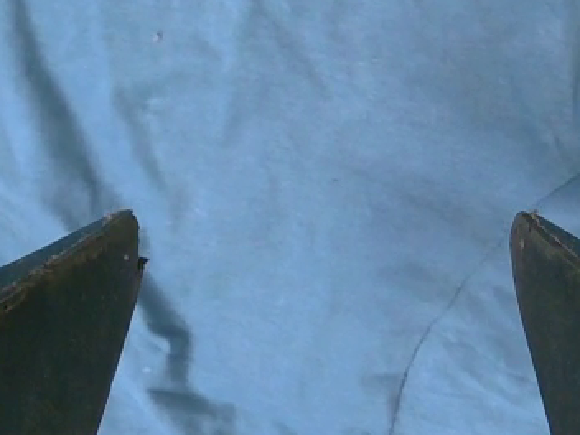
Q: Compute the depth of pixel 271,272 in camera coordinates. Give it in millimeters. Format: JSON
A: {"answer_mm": 269}
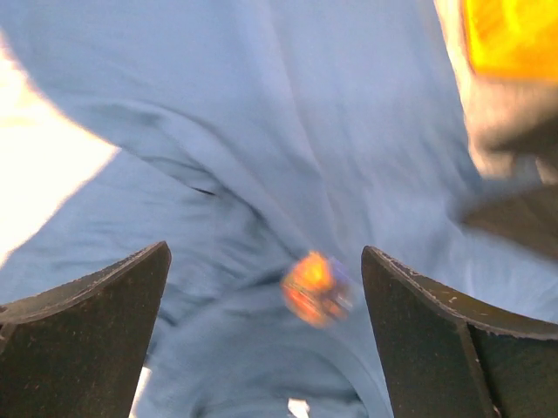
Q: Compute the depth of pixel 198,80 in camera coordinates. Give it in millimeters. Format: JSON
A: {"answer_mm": 309}
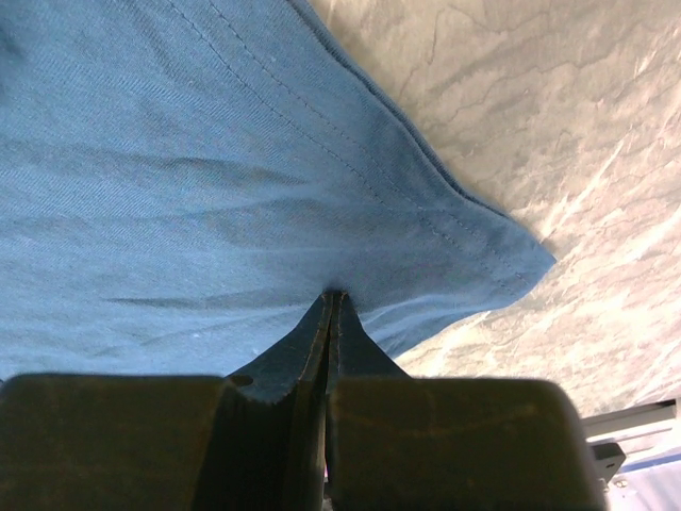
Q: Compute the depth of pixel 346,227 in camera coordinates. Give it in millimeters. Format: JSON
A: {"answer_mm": 129}
